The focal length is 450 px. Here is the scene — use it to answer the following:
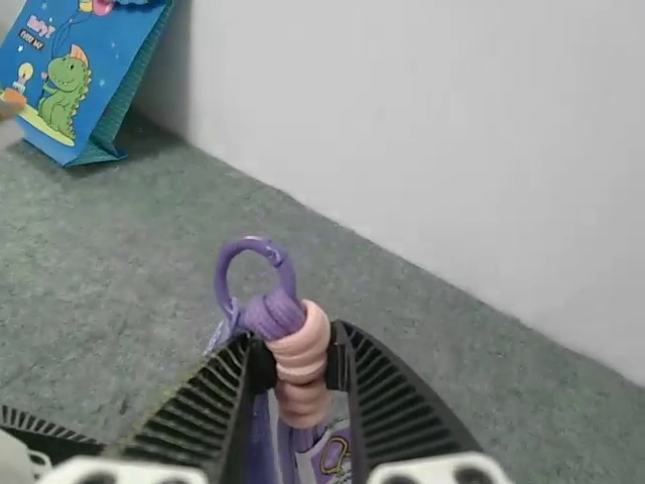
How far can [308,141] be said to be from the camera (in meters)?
0.552

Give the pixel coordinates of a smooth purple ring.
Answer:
(250, 272)

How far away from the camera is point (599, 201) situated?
0.421 m

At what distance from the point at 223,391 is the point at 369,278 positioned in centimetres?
42.9

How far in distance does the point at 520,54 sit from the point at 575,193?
0.137 m

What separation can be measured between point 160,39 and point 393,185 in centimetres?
35.9

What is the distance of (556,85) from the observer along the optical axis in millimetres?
393

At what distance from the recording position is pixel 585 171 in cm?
41.5

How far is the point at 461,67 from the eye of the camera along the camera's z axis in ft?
1.393

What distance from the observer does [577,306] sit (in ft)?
1.575

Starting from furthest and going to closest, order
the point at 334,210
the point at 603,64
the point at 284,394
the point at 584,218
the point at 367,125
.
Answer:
the point at 334,210 > the point at 367,125 > the point at 584,218 > the point at 603,64 > the point at 284,394

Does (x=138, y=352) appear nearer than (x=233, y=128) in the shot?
Yes

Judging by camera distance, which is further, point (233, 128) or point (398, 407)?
point (233, 128)

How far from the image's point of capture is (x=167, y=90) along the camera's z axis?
0.631 metres

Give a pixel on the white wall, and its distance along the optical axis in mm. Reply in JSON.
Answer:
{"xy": [454, 121], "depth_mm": 453}

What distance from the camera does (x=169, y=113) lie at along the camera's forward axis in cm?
65.0

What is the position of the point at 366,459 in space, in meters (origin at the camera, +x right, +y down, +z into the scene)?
(0.006, 0.037, 0.079)

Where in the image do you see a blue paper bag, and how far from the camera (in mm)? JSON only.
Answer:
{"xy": [81, 81], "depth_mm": 538}

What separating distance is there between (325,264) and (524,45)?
0.292 metres

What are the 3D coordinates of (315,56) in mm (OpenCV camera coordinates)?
(-18, -201, 494)
